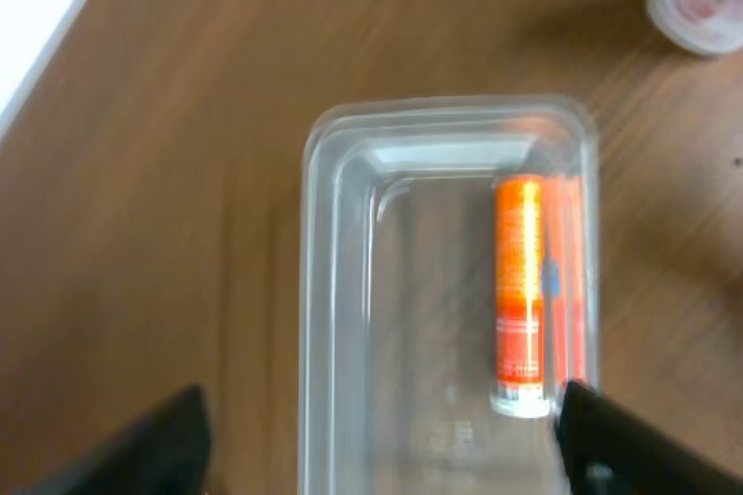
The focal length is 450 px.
<question>Need the left-right offset of the white bottle wrt the fingertips. [cm] Tell me briefly.</question>
<answer>19.7 centimetres to the right or so.</answer>
<question>Tell me how much farther the gripper must advance to line up with the white bottle. [cm] Tell me briefly.</question>
<answer>23.1 centimetres in the pointing direction.</answer>
<question>How much up or down, in gripper terms, separates the jaws' aim from the white bottle in cm? Tell me briefly.</question>
<answer>7.5 centimetres up in the tool frame.</answer>
